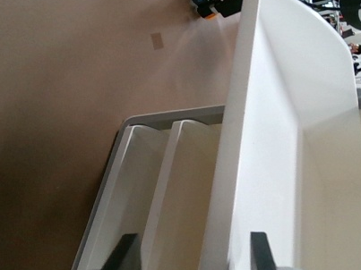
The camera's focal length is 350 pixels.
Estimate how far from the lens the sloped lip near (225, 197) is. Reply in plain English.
The z-distance from the camera to the sloped lip near (225, 197) is 15.6 cm.
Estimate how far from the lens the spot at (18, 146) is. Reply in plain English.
The z-distance from the camera to the spot at (18, 146) is 31.4 cm.
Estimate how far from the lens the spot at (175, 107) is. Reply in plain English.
The z-distance from the camera to the spot at (175, 107) is 56.4 cm.
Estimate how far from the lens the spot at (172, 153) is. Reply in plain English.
The z-distance from the camera to the spot at (172, 153) is 36.9 cm.
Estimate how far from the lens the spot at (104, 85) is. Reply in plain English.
The z-distance from the camera to the spot at (104, 85) is 41.4 cm.
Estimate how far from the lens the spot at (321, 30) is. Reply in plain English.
The z-distance from the camera to the spot at (321, 30) is 27.5 cm.
